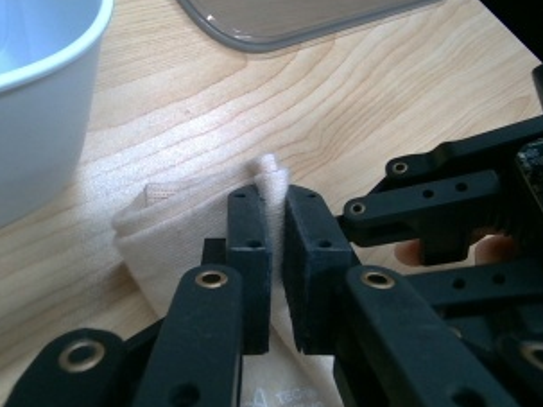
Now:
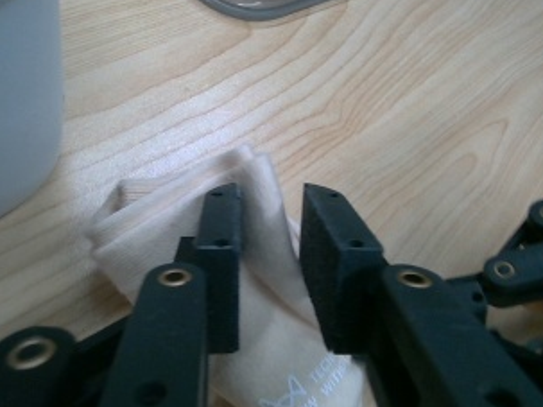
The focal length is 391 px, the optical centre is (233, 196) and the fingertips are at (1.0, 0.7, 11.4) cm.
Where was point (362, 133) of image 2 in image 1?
[338, 160]
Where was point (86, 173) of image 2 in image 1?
[98, 180]
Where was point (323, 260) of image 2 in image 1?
[295, 261]
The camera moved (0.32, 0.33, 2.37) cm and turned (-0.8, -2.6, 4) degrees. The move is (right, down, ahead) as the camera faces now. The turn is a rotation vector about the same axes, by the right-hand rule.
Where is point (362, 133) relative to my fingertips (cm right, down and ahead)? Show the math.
In image 1: (338, 160)
Lens distortion: small
With the camera's turn undone = (338, 160) rotated by (0.8, 2.6, -4) degrees = (354, 146)
Parallax in y = 146 - 133 = 13 px
Pixels from centre = 146 - 196 = -50 px
Depth = (focal length · move down - pixels from centre · move ahead) / parallax = (391 · 0.33 - (-50) · 2.37) / 13 = (129.03 - (-118.5)) / 13 = 247.53 / 13 = 19.0 cm
Right of the camera = (x - centre x) · depth / focal length = (362 - 233) · 19.0 / 391 = 6.3 cm
Down from the camera = (y - centre y) · depth / focal length = (133 - 196) · 19.0 / 391 = -3.1 cm
From the fingertips = (right, down, depth) - fingertips = (6.3, -3.1, 19.0) - (1.0, 0.7, 11.4) = (5.3, -3.8, 7.6) cm
Between the fingers? no
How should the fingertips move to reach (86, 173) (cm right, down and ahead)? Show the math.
In image 1: (98, 180)
Lens distortion: small
With the camera's turn undone = (98, 180) rotated by (0.8, 2.6, -4) degrees = (117, 184)
Parallax in x = 117 - 86 = 31 px
Pixels from centre = 117 - 233 = -116 px
Depth = (focal length · move right - pixels from centre · move ahead) / parallax = (391 · 0.32 - (-116) · 2.37) / 31 = (125.12 - (-274.92)) / 31 = 400.04 / 31 = 12.9 cm
Right of the camera = (x - centre x) · depth / focal length = (86 - 233) · 12.9 / 391 = -4.8 cm
Down from the camera = (y - centre y) · depth / focal length = (173 - 196) · 12.9 / 391 = -0.8 cm
From the fingertips = (right, down, depth) - fingertips = (-4.8, -0.8, 12.9) - (1.0, 0.7, 11.4) = (-5.8, -1.5, 1.5) cm
Between the fingers? no
